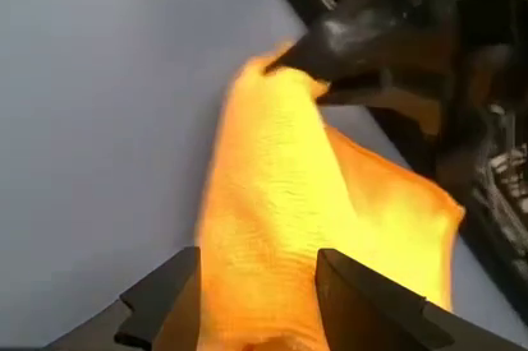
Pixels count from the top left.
Prompt: What is the distance between the camera and the orange towel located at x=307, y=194? (Unit: cm) Return JSON.
Response: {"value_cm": 12.2}

Prompt: How far do I shift left or right to line up with the orange towel? (Unit: cm) Return JSON. Count right as positive.
Response: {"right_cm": 1.7}

Prompt: For the gripper to line up with the orange towel, what vertical move in the gripper's own frame is needed? (Unit: cm) Return JSON. Count up as positive.
Response: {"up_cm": 1.3}

